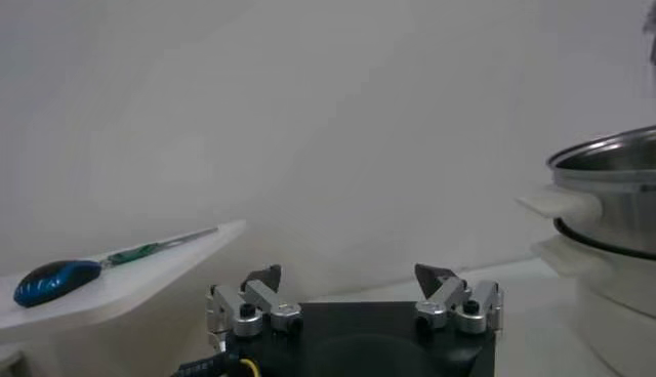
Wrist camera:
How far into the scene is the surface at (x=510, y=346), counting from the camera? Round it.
41 cm
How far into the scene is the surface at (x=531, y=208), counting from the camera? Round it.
33 cm
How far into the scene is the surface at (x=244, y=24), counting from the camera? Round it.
64 cm
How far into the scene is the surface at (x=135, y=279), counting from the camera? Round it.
39 cm
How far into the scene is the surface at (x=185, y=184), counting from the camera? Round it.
71 cm
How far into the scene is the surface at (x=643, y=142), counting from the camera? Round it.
42 cm
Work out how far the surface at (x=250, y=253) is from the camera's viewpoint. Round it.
72 cm
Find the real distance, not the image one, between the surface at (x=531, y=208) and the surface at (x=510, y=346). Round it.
19 cm
